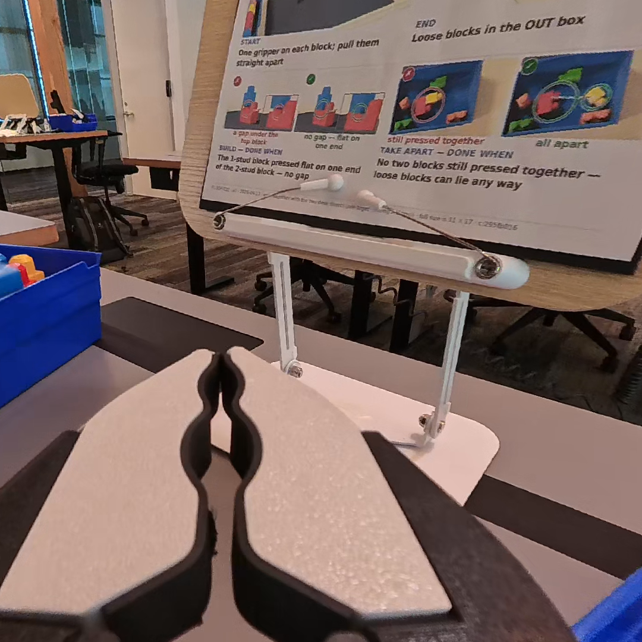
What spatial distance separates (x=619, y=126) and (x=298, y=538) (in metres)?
0.262

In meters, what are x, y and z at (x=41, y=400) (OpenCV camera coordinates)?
(-0.271, 0.077, 0.414)

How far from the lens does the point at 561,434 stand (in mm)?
436

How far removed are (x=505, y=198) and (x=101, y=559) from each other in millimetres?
270

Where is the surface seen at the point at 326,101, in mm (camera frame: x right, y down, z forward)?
(-2, -139, 341)

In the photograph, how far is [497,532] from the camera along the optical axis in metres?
0.323

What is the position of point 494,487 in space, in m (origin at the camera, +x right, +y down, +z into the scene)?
(0.120, 0.123, 0.364)

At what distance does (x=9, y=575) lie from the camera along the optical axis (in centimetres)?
5.6

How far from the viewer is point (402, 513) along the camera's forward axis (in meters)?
0.079

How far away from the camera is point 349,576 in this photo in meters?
0.066

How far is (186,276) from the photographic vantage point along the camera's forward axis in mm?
3066

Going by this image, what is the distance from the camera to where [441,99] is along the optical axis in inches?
12.00

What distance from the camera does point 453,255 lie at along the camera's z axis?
28.1 centimetres

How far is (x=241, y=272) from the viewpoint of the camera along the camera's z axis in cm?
319.3
